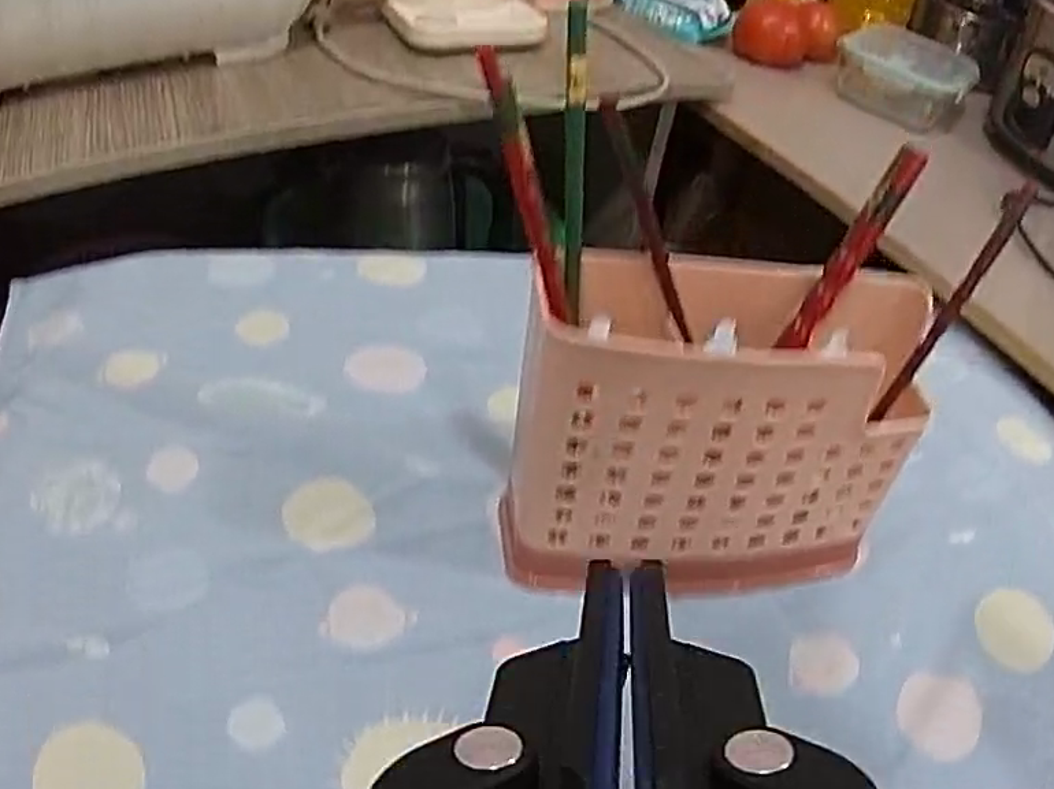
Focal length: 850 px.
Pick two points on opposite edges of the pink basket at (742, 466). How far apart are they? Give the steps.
Actual size ≈ 16.1 cm
Edges: (705, 591), (728, 262)
Size in the image = √((728 - 705)² + (591 - 262)²) = 330 px
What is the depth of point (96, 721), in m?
0.281
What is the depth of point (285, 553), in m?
0.375
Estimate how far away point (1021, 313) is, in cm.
62.8
